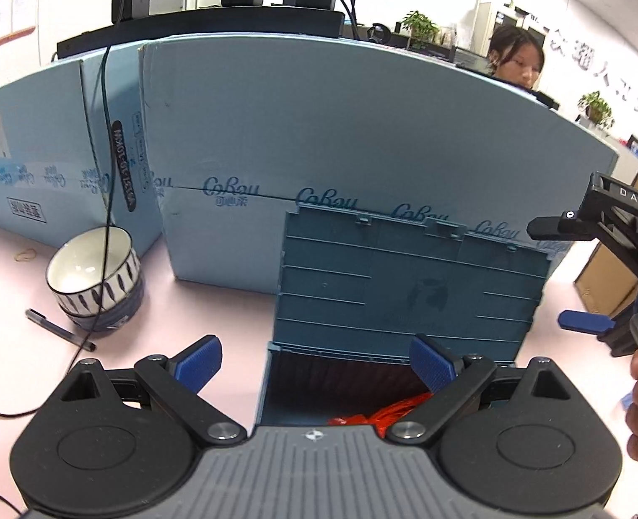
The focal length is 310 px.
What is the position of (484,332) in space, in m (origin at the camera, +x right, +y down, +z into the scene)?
(0.129, 0.056, 0.214)

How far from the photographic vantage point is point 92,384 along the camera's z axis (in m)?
0.074

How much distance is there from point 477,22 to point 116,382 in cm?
428.8

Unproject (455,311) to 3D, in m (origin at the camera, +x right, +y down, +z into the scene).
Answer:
(0.099, 0.038, 0.210)

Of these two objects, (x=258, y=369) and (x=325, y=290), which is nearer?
(x=325, y=290)

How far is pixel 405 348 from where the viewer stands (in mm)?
220

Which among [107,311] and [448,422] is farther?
[107,311]

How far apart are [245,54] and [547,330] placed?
518 mm

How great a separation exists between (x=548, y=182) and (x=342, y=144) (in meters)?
0.205

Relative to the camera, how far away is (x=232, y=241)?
12.46 inches

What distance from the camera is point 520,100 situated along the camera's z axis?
194mm

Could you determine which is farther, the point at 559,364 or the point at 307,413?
the point at 559,364

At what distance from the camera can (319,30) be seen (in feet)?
0.824

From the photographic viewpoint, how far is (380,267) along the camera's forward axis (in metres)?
0.201

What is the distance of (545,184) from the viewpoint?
0.239 m

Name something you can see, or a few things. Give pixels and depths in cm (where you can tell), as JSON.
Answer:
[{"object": "dark pen", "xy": [58, 330], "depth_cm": 27.2}, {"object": "striped bowl", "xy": [94, 278]}]

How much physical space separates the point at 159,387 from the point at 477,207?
28.5cm

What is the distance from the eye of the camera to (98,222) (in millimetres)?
312
